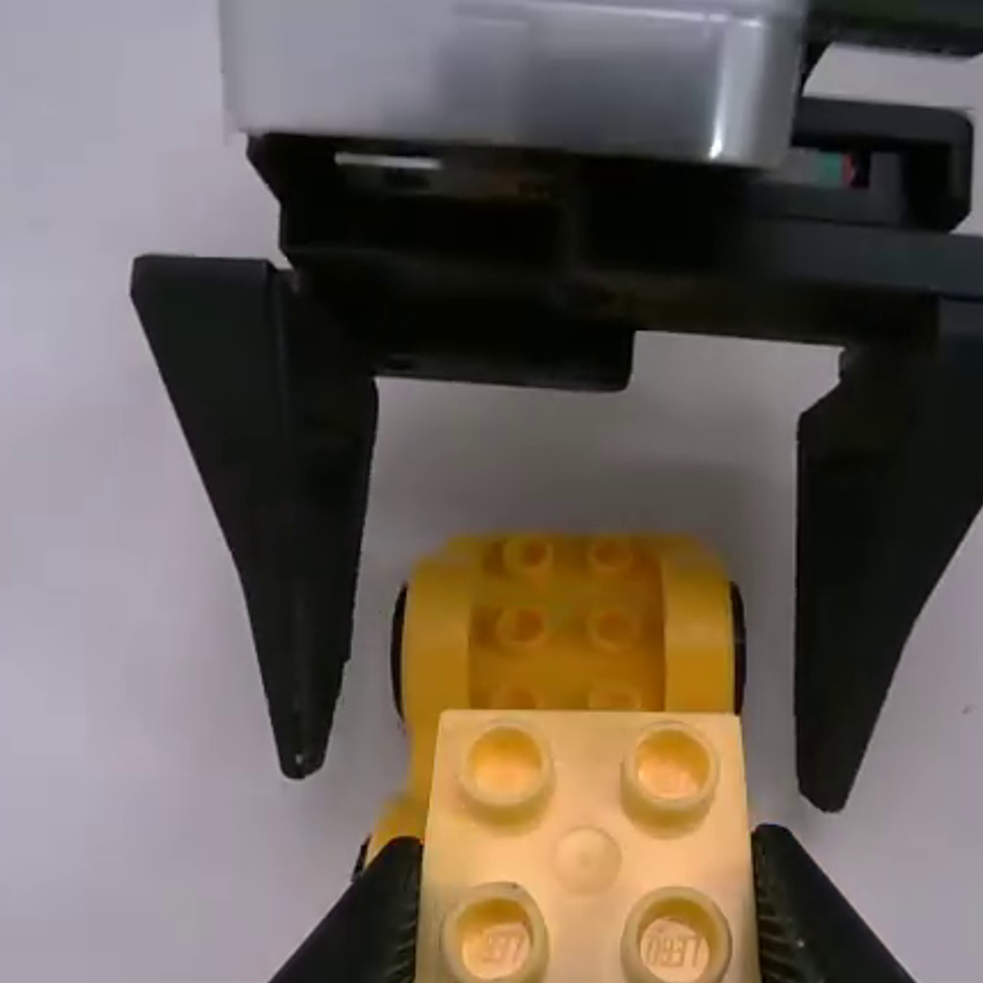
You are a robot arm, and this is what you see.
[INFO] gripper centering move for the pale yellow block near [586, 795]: left by 0 millimeters, then up by 10 millimeters
